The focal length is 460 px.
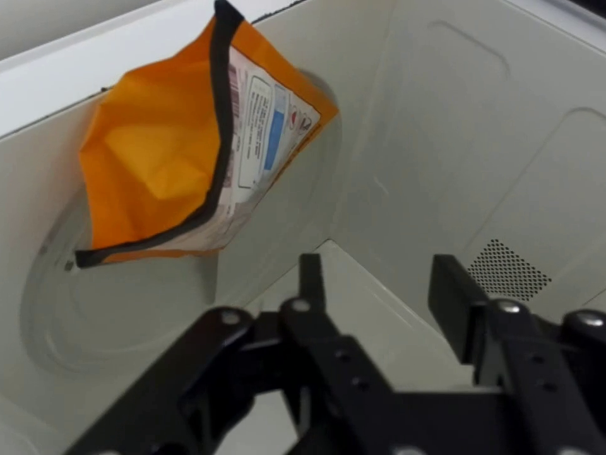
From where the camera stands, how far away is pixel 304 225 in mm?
460

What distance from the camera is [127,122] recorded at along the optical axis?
8.08 inches

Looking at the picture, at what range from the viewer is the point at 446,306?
152 mm

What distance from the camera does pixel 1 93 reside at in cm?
18.8

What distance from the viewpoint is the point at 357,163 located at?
1.422 ft

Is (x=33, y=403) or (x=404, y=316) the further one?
(x=404, y=316)

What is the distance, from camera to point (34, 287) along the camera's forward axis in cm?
24.0

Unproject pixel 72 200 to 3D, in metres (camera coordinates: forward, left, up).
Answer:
(0.223, 0.113, 0.013)

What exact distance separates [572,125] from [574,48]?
0.045 metres

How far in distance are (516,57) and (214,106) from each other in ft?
0.660

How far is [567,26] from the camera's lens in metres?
0.272

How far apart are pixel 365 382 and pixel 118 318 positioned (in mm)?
269

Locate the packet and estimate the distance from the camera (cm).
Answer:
(153,152), 21.2 cm

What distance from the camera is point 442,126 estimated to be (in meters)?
0.351

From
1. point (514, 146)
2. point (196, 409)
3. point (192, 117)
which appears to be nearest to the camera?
point (196, 409)

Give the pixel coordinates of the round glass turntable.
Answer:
[91, 303]

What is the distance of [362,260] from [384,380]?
42.1 centimetres

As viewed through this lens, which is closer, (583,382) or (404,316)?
(583,382)

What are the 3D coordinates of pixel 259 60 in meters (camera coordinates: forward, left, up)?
(0.221, 0.021, 0.079)
